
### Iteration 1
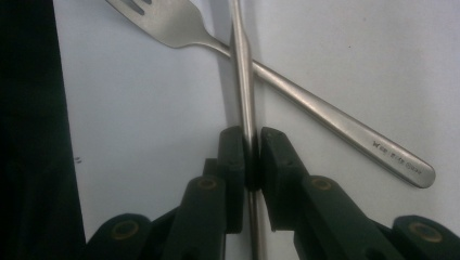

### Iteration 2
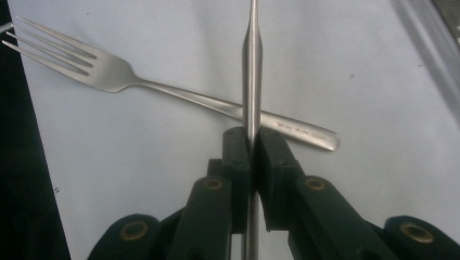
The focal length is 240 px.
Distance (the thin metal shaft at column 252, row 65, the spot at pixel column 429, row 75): 0.13 metres
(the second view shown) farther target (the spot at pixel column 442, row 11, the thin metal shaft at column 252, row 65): The spot at pixel column 442, row 11
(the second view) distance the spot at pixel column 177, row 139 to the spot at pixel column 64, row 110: 0.07 metres
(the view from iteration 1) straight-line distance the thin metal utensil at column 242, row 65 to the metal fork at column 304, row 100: 0.04 metres
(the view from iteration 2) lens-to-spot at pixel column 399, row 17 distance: 0.15 metres
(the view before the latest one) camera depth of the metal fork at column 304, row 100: 0.11 metres
